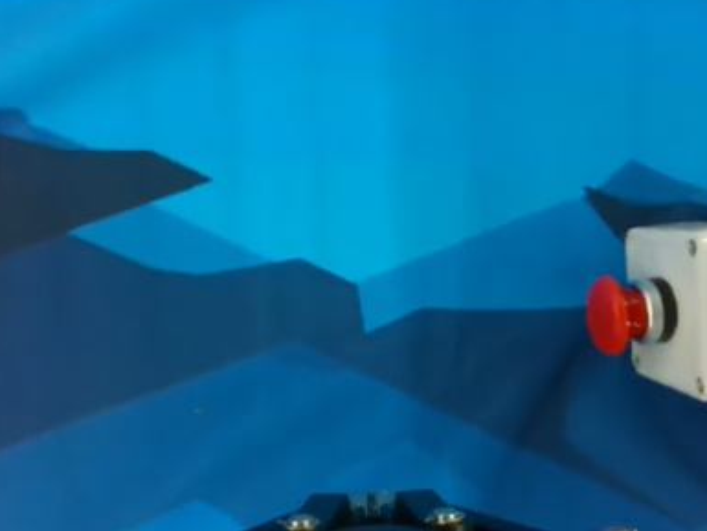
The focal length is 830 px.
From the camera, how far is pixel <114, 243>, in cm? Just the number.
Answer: 39.3
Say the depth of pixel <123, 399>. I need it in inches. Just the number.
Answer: 15.5
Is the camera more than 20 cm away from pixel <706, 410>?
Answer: yes
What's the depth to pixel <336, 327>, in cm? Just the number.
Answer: 40.2
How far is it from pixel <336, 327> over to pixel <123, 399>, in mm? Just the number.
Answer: 106
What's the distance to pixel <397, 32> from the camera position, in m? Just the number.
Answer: 0.403
